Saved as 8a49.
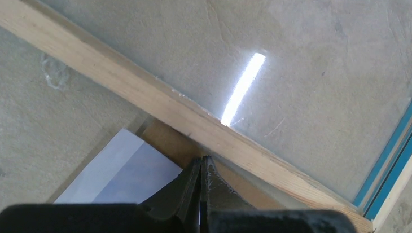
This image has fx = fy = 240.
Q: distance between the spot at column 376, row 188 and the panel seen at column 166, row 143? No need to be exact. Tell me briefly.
That's roughly 19 cm.
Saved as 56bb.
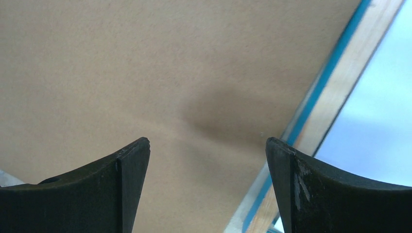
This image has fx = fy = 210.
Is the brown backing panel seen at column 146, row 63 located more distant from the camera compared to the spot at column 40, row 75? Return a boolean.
False
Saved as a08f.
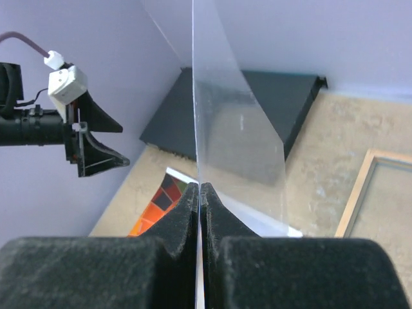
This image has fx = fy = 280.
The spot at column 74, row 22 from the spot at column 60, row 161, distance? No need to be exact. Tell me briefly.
They're about 35 cm apart.
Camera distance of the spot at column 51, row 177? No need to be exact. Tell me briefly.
That's 73 cm.
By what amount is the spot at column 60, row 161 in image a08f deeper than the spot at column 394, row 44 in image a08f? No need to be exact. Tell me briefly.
23 cm behind.
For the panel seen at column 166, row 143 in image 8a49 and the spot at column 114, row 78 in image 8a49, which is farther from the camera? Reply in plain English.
The panel seen at column 166, row 143 in image 8a49, I'd say.
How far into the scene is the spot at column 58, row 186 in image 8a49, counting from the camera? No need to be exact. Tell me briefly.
Somewhere near 14 cm.
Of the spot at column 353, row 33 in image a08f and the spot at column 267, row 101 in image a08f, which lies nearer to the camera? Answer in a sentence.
Pretty sure it's the spot at column 353, row 33 in image a08f.
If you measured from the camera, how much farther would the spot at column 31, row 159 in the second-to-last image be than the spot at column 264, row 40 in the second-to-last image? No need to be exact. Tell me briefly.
It's 11 cm farther away.
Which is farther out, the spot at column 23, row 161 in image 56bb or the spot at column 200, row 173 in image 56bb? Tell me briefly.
The spot at column 23, row 161 in image 56bb.
